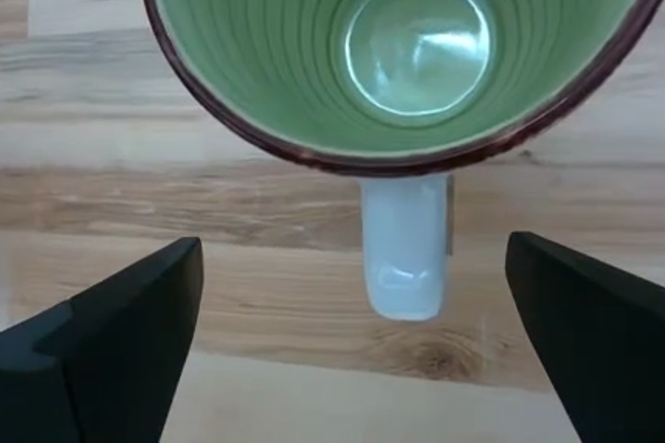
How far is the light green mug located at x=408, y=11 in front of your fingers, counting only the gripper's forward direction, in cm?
8.0 cm
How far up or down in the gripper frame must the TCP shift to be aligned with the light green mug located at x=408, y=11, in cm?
up: 4.8 cm
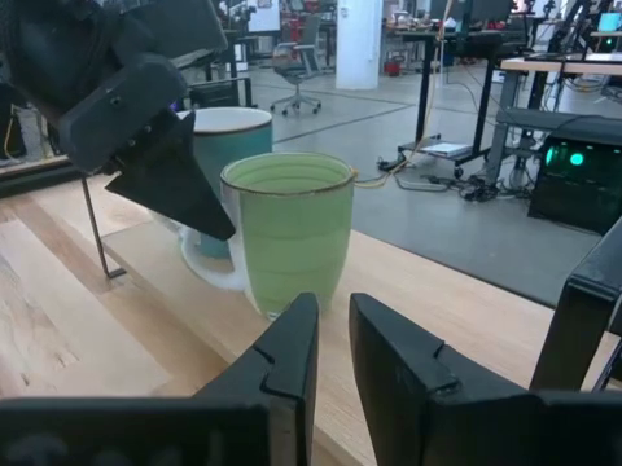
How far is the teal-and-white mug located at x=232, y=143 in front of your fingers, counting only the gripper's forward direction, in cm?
23.3 cm
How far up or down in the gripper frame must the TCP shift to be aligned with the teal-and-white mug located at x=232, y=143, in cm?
up: 0.7 cm
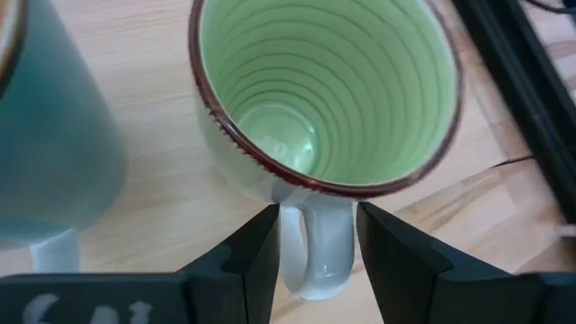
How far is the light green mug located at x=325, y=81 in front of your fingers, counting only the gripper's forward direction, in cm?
5.7 cm
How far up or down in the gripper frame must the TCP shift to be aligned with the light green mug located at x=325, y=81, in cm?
up: 4.5 cm
